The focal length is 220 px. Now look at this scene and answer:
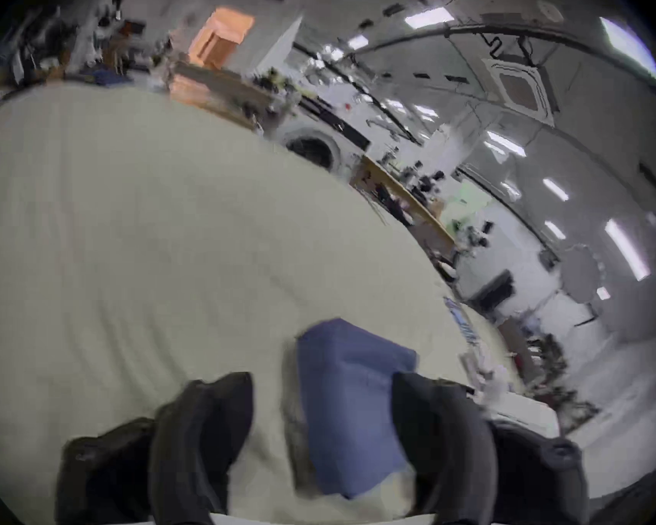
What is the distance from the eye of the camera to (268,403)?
151 millimetres

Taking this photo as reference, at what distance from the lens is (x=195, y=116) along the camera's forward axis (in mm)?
527

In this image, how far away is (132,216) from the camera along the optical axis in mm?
174

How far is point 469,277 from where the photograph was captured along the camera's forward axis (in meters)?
4.447

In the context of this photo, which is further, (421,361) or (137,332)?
(421,361)

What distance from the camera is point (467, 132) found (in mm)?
5245

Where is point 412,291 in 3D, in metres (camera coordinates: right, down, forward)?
(0.236, 0.080, 0.582)

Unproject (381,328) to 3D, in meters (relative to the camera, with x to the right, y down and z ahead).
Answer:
(0.090, 0.110, 0.351)

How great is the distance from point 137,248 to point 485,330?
2590mm

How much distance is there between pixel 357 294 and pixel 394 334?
100mm

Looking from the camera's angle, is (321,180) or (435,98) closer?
(321,180)

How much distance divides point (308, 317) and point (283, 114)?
1.351m

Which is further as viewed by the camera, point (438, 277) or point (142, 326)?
point (438, 277)

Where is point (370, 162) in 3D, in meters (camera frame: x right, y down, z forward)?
(0.303, -0.710, 1.448)

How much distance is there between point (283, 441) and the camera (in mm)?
133

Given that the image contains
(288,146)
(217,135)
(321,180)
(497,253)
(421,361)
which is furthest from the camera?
(497,253)

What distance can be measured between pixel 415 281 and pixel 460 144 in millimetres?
7317

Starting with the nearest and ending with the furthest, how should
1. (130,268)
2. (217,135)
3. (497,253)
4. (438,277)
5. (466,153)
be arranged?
1. (130,268)
2. (217,135)
3. (438,277)
4. (497,253)
5. (466,153)

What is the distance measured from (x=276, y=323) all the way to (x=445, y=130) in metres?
7.796

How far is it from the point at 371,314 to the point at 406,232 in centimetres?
98.1

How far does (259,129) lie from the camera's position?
1389 mm

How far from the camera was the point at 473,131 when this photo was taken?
5.202m

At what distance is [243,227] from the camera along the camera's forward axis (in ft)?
0.969
